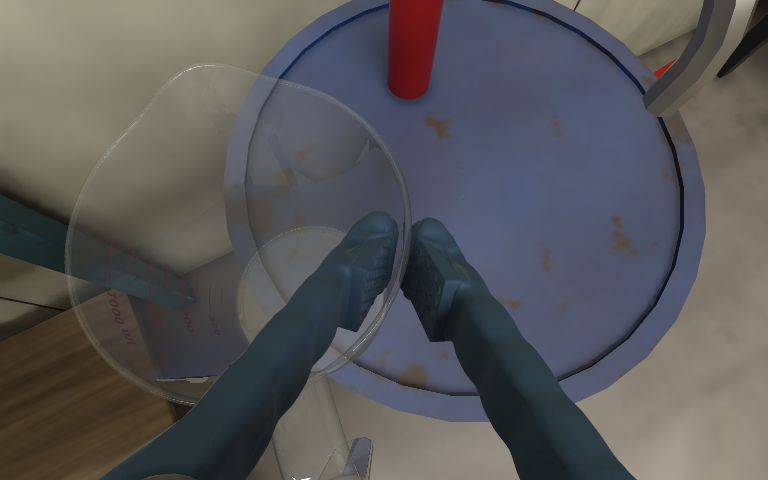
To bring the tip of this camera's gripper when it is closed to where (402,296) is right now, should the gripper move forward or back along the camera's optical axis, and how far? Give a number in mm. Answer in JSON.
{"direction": "forward", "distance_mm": 173}

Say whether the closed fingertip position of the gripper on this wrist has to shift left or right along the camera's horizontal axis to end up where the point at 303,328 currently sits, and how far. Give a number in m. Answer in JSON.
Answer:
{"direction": "left", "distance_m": 0.026}

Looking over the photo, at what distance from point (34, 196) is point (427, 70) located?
588 millimetres

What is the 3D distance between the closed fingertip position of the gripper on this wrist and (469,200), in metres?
0.21

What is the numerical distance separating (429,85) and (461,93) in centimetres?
3.1

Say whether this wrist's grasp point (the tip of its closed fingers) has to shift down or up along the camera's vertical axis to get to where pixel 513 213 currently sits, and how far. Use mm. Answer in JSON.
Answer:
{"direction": "up", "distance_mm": 26}

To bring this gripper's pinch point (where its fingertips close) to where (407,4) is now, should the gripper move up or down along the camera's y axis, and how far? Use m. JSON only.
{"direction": "up", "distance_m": 0.166}

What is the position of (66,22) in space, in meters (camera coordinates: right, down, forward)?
(-0.314, -0.215, 0.430)

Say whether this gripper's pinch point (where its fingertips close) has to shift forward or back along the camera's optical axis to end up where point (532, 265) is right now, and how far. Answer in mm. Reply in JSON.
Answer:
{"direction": "forward", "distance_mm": 181}

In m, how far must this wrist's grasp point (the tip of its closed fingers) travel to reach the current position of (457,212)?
0.20

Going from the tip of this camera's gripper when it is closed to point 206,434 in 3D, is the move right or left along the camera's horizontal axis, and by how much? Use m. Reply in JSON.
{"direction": "left", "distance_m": 0.038}

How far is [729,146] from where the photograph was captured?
3.958 feet

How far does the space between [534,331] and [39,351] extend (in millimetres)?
910

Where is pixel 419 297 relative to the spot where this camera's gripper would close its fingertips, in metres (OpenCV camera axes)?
(0.007, 0.017, -0.021)

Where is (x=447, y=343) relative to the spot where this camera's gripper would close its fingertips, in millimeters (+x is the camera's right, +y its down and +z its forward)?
(43, 77, 162)

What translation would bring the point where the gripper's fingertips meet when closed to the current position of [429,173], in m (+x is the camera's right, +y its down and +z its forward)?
(0.034, -0.062, 0.205)

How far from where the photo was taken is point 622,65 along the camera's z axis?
41.2 centimetres

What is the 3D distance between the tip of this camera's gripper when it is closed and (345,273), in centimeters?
4.6

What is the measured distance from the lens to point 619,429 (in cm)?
98.9

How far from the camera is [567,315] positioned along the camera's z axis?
34.6 centimetres
